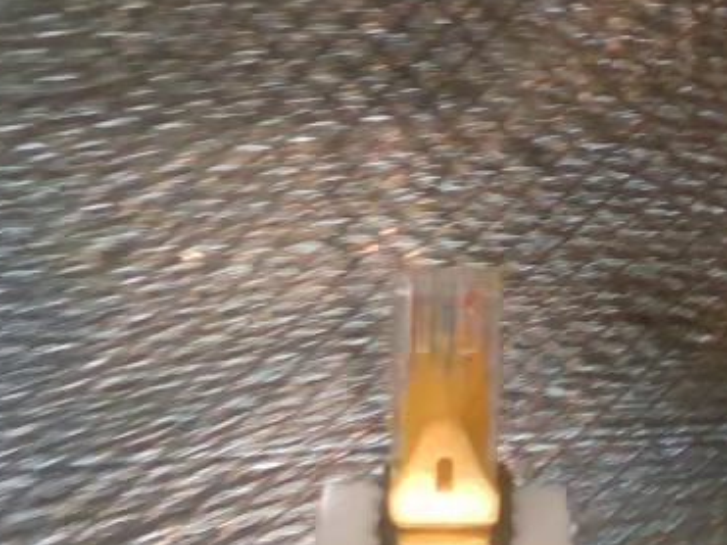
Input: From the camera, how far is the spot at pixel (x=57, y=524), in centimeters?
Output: It's roughly 32.8 centimeters from the lens.
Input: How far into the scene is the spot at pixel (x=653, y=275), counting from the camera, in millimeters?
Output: The camera is 321 millimeters from the spot at pixel (x=653, y=275).
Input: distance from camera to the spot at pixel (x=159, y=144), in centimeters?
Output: 29.8 centimeters or so.
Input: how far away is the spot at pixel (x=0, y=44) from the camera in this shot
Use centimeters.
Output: About 28.7 centimeters from the camera.
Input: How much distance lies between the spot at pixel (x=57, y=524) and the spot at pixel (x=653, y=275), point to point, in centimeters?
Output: Somewhere around 17.3 centimeters.
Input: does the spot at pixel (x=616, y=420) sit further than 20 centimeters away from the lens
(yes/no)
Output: yes
